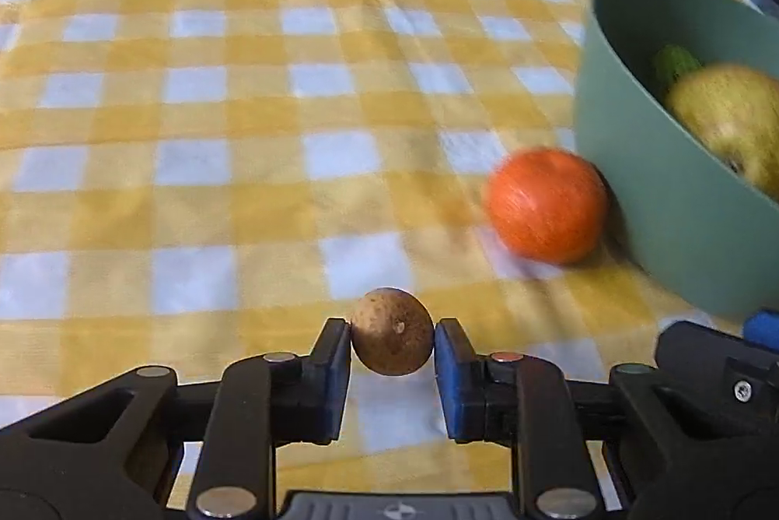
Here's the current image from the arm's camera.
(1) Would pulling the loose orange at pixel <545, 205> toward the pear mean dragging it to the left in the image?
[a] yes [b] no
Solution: [b] no
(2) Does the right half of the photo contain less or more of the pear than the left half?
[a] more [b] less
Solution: [a] more
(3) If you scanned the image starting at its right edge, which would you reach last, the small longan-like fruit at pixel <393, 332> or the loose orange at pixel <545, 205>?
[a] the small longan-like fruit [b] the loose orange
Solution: [a] the small longan-like fruit
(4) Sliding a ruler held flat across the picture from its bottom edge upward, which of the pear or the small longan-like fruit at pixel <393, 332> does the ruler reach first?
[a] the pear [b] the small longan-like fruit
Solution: [b] the small longan-like fruit
